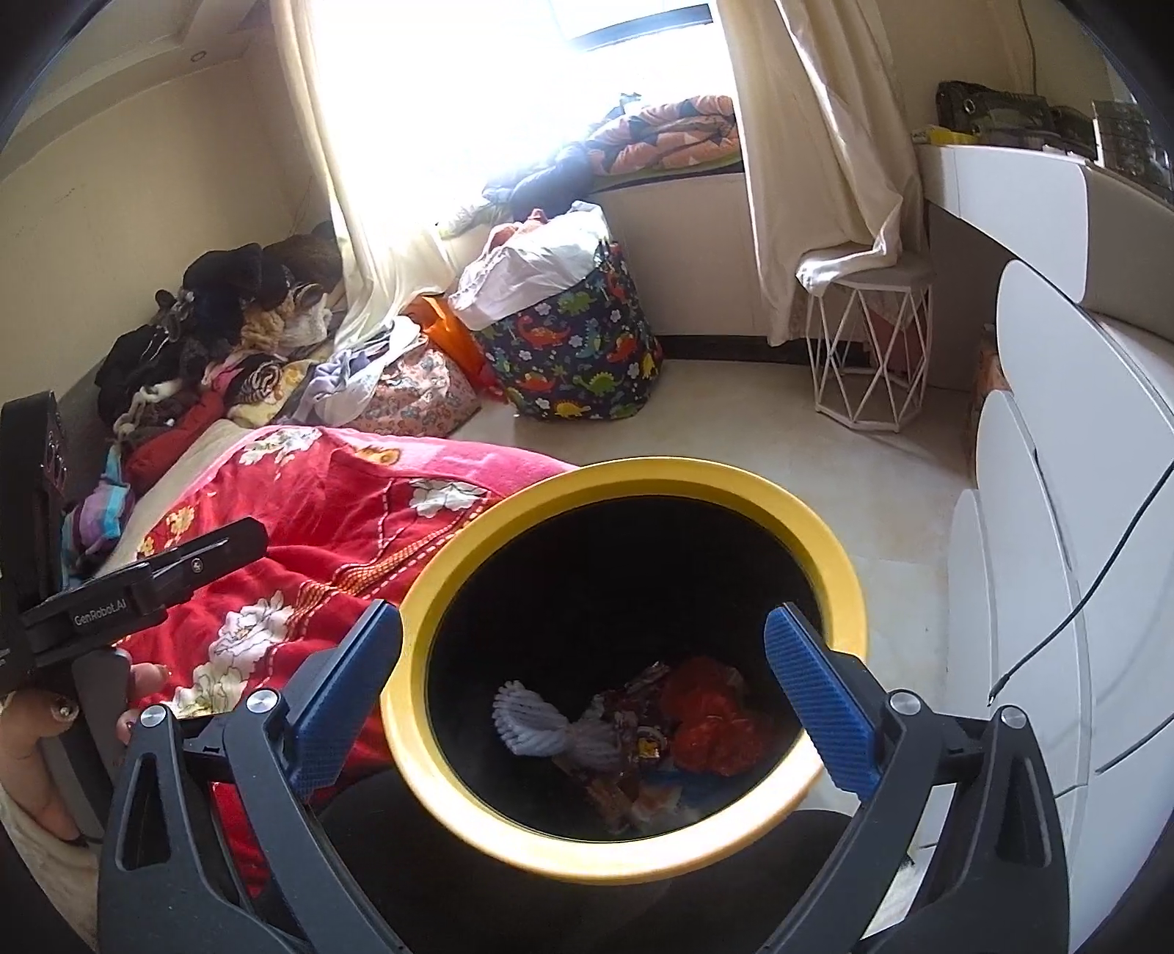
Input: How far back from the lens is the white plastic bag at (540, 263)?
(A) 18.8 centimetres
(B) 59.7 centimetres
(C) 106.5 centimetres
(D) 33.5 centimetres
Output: (C)
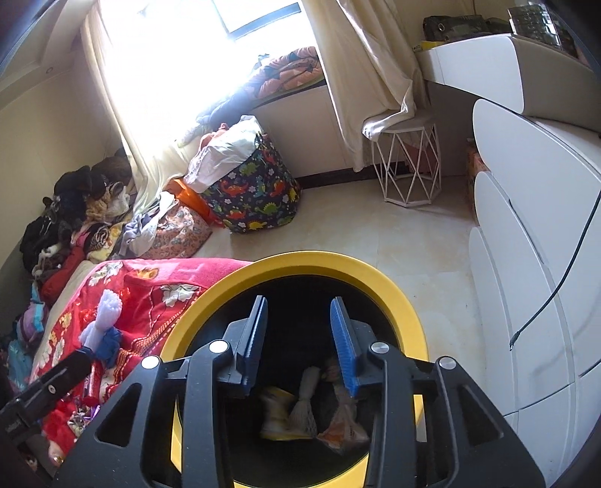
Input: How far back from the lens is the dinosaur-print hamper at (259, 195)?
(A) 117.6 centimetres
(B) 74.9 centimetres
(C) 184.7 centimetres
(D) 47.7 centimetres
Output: (A)
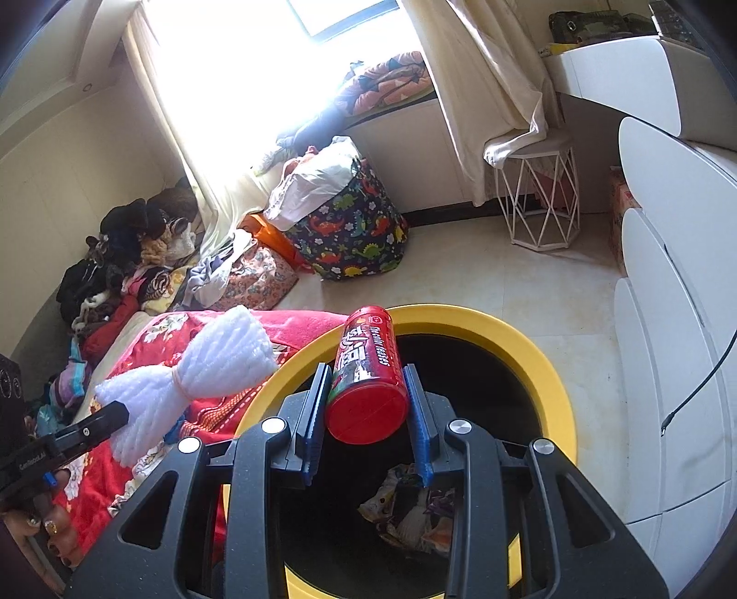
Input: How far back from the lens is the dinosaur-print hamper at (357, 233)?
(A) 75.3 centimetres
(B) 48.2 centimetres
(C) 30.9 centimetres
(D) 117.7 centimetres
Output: (D)
